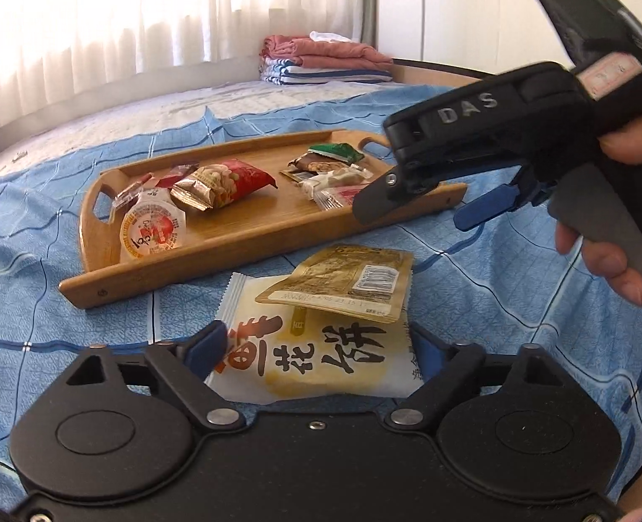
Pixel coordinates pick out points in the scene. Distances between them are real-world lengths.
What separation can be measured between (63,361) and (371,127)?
579 mm

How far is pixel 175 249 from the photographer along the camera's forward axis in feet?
0.637

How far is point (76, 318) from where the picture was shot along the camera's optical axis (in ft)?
0.549

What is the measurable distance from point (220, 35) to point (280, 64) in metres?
0.371

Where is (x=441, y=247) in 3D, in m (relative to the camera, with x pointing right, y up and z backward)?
(0.101, 0.011, -0.248)

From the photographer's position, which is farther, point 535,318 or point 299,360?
point 535,318

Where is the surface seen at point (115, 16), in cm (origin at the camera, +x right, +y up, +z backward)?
(-95.6, 112.7, -87.1)

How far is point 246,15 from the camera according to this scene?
1202 mm

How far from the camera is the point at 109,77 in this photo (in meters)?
1.046

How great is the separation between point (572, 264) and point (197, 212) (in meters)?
0.348

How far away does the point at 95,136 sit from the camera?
66.1 cm

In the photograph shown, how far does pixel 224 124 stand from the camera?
546 mm

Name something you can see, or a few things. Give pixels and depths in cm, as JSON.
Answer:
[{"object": "red nut bag", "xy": [231, 182], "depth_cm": 26.4}, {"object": "wooden tray", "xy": [218, 254], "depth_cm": 20.7}, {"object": "green packet", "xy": [338, 152], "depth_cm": 35.2}, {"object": "white cake packet", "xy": [301, 358], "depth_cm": 12.9}, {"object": "gold packet", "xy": [343, 283], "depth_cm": 15.5}, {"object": "jelly cup", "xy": [152, 231], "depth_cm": 20.1}]

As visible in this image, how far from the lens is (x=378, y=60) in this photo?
1.242 m

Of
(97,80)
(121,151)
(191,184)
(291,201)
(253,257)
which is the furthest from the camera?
(97,80)

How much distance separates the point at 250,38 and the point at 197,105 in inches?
30.21

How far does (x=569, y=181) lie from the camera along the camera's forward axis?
0.105m

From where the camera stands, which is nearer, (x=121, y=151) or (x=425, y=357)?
(x=425, y=357)
